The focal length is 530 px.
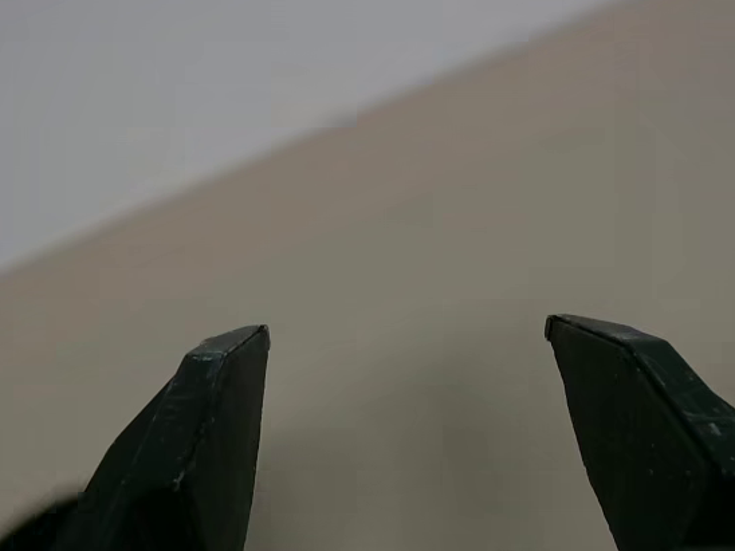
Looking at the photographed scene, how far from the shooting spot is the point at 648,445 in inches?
2.74

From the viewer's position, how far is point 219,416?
6.9 cm

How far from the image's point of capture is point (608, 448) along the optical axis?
3.14 inches

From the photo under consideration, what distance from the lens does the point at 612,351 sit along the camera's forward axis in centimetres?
8.0

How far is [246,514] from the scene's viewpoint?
0.078 meters

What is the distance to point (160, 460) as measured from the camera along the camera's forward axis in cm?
6.0

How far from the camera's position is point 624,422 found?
76 mm

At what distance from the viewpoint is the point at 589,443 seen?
8.7 cm

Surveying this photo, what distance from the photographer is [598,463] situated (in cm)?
8.3

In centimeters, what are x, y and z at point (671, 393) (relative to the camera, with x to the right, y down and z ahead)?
(3.9, 1.5, 6.8)

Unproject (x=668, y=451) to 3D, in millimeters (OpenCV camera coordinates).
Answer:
(38, 22, 66)

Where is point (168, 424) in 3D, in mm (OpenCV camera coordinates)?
(-24, 18, 64)
